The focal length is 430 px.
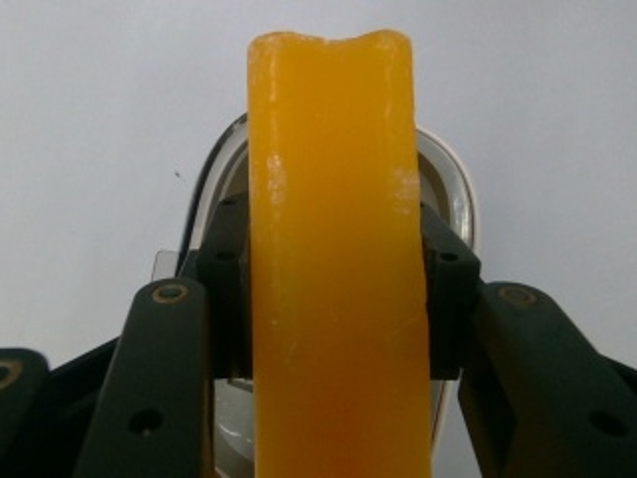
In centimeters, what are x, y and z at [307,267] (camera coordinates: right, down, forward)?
(-0.2, 0.5, 8.1)

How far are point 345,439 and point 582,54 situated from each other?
0.624 feet

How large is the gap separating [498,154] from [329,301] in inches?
5.34

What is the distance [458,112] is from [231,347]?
147 millimetres

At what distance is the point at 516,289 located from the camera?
0.266ft

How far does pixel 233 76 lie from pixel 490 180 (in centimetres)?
11.7

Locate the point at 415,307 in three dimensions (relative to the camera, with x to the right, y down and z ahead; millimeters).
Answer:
(18, 13, 83)

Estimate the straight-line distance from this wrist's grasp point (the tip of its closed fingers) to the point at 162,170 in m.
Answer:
0.10

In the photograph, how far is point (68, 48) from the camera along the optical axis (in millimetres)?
185

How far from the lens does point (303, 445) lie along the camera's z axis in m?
0.08

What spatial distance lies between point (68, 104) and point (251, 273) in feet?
0.50

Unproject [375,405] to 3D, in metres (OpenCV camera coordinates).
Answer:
(0.010, 0.031, 0.080)

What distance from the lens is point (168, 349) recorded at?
62 mm

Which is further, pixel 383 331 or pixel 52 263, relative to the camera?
pixel 52 263

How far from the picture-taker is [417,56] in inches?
7.34

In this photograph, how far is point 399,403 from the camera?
0.08 m

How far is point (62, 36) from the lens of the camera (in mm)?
185

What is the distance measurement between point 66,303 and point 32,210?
4.4 cm

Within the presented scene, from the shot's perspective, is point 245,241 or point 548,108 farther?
point 548,108

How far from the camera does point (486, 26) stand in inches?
7.40

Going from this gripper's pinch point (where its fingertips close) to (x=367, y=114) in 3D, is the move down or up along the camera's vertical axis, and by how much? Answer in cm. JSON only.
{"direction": "up", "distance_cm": 2.0}

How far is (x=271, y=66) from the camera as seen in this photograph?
0.285 ft

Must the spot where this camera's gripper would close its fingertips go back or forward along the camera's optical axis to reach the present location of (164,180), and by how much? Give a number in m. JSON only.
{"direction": "forward", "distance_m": 0.074}

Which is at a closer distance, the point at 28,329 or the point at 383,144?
the point at 383,144

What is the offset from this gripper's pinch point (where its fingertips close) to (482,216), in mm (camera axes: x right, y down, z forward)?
(70, -5, 75)
